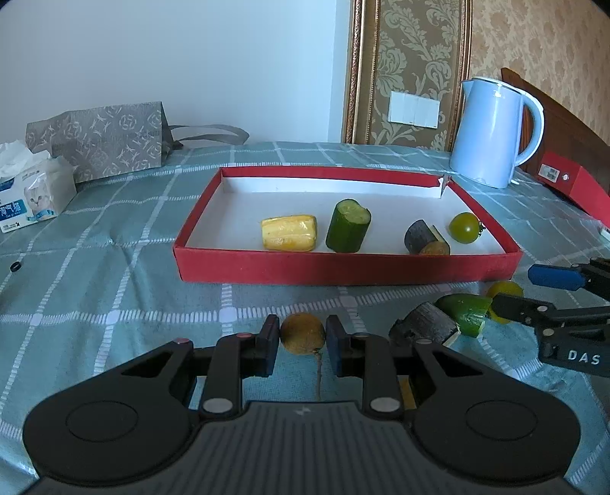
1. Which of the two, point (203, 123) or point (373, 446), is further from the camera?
Point (203, 123) is farther.
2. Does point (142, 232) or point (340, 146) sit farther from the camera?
Point (340, 146), I'd say.
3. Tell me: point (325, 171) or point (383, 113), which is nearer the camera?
Point (325, 171) is nearer.
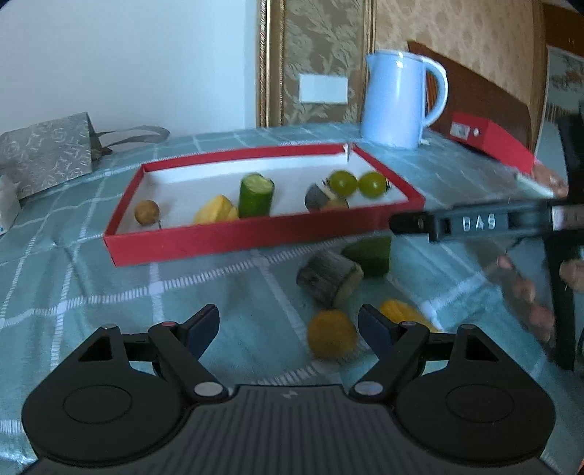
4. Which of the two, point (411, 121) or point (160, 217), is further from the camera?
Point (411, 121) is farther.
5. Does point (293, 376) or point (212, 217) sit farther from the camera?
Point (212, 217), I'd say.
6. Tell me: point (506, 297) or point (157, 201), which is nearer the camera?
Point (506, 297) is nearer.
